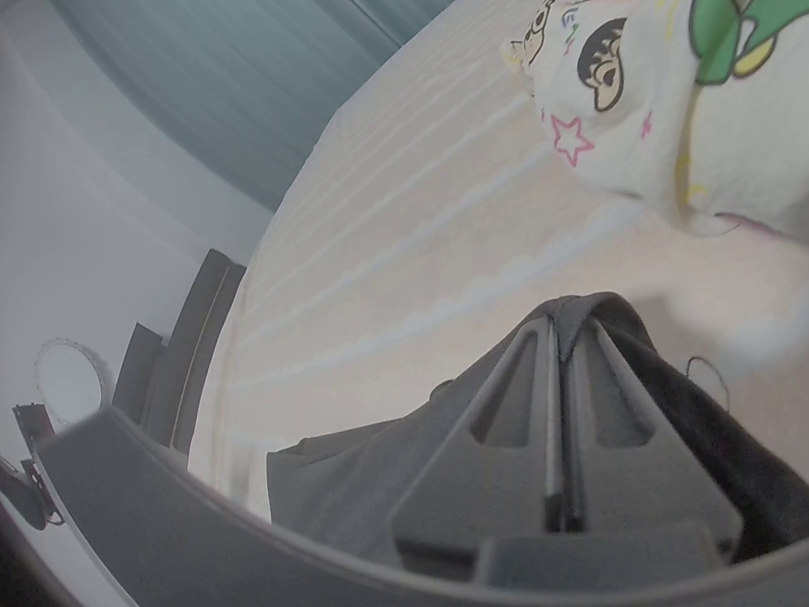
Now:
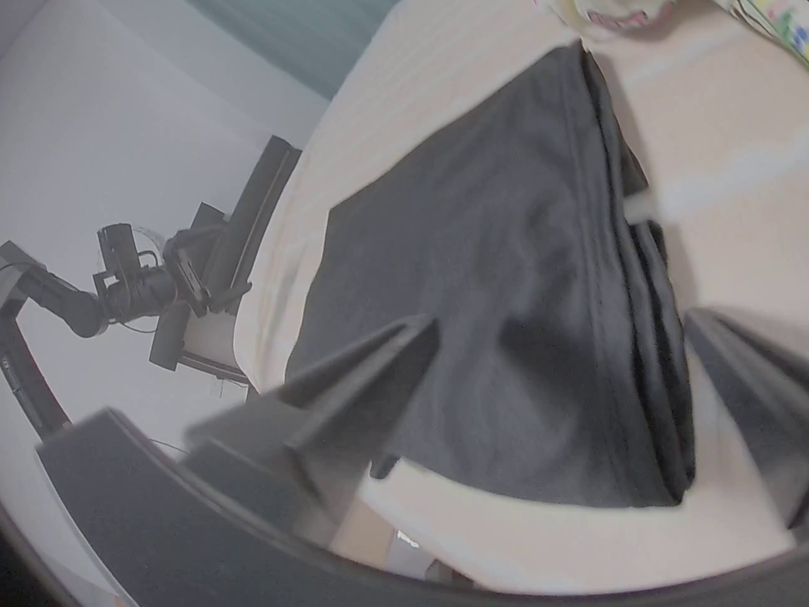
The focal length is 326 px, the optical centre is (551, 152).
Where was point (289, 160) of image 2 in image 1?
[228, 281]
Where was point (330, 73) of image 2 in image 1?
[272, 183]
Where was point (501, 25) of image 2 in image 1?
[487, 169]
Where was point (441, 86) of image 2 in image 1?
[408, 262]
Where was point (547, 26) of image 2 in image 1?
[575, 184]
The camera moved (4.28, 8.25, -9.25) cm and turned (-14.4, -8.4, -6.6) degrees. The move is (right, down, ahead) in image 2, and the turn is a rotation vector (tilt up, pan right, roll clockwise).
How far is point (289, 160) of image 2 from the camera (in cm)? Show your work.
Match in image 1: (228, 281)
Lens distortion: too large to triangulate
Depth ≈ 188.6 cm
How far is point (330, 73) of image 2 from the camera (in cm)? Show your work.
Match in image 1: (272, 183)
Lens distortion: too large to triangulate
Depth ≈ 202.8 cm
